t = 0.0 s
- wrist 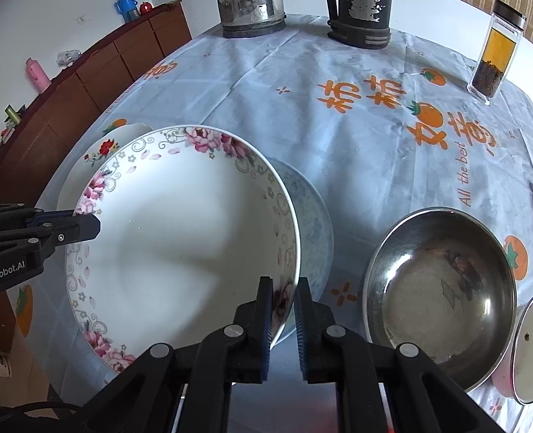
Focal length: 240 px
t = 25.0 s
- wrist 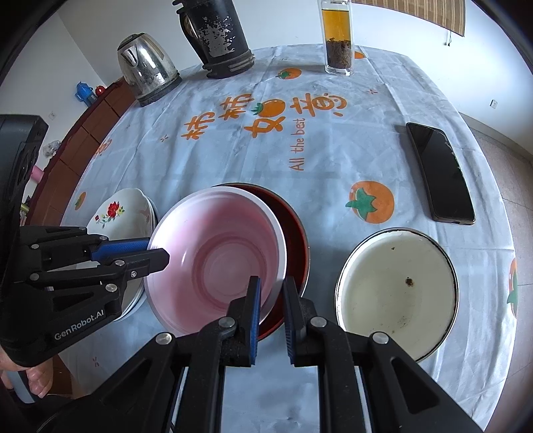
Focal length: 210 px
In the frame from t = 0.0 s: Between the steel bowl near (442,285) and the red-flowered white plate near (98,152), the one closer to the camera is the steel bowl.
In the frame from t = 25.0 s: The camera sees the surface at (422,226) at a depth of seventeen centimetres.
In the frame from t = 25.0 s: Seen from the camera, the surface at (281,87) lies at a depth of thirty-two centimetres.
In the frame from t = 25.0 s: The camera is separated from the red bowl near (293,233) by fourteen centimetres.
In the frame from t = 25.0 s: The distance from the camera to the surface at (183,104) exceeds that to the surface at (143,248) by twenty-three centimetres.
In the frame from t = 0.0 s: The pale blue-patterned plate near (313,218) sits eighteen centimetres from the camera.
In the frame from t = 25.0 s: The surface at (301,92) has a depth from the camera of thirty centimetres.
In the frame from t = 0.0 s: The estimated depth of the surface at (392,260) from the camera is fourteen centimetres.
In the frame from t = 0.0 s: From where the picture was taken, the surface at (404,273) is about fifteen centimetres away.
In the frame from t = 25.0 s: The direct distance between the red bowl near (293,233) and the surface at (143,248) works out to twelve centimetres.
